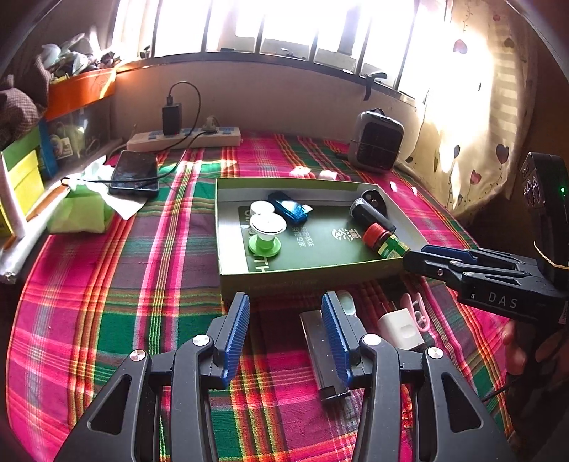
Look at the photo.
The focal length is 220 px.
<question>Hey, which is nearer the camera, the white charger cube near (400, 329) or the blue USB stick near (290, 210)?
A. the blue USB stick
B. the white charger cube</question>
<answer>B.</answer>
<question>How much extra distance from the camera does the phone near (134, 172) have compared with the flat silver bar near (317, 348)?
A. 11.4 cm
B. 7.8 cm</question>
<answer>A.</answer>
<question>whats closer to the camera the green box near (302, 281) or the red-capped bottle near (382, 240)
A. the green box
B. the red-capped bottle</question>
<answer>A.</answer>
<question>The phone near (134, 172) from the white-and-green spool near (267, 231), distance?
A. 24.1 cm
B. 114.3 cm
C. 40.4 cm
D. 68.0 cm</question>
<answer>A.</answer>
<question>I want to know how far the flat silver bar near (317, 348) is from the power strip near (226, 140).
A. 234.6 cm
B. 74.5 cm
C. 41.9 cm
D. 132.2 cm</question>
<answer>C.</answer>
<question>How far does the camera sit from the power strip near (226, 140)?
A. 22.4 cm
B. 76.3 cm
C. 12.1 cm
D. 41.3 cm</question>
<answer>D.</answer>
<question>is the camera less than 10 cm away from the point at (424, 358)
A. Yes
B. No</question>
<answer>A.</answer>
